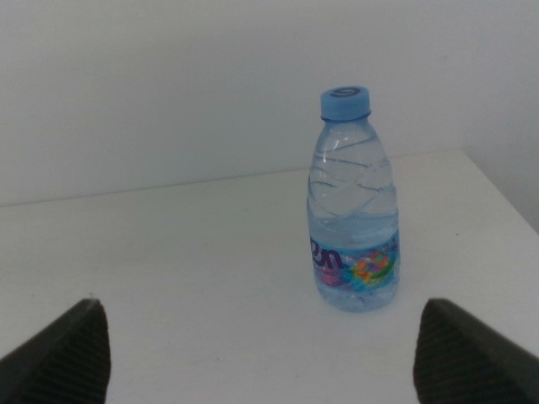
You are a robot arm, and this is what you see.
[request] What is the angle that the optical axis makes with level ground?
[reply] approximately 28°
